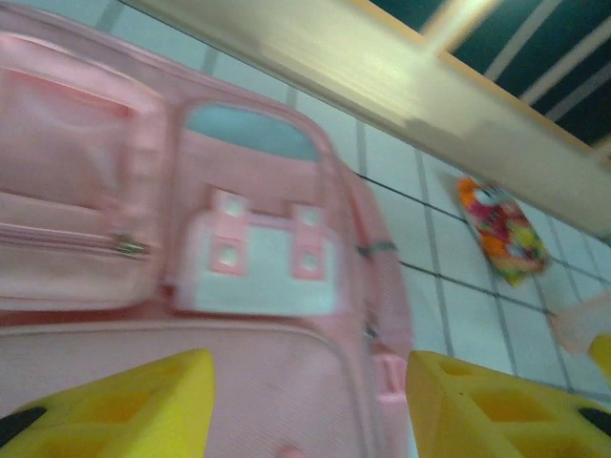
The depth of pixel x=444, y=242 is 46.3 cm.
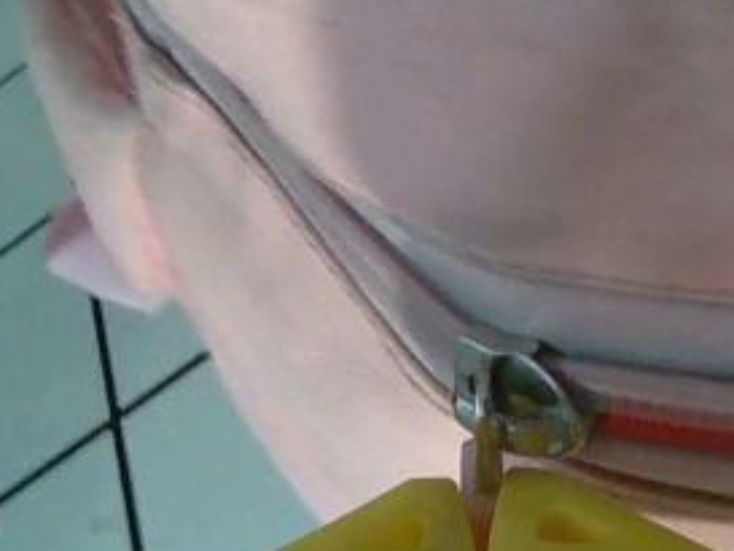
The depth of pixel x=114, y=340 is 33.5 cm.
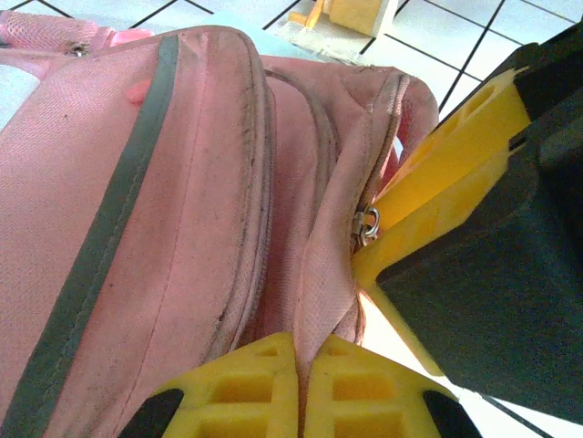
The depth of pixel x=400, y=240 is 8.3 cm.
